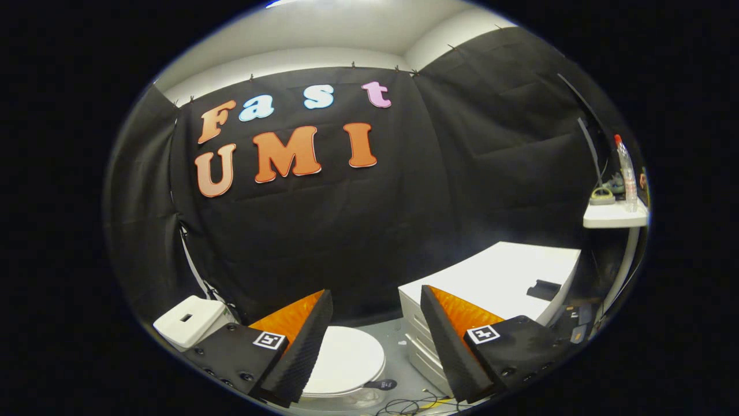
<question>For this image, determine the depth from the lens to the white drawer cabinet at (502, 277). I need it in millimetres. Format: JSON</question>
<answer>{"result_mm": 387}</answer>
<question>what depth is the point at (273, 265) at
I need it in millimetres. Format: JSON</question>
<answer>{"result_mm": 962}</answer>
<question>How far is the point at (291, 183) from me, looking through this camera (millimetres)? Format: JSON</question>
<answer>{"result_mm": 925}</answer>
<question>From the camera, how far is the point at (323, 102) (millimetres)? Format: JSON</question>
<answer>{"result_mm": 960}</answer>
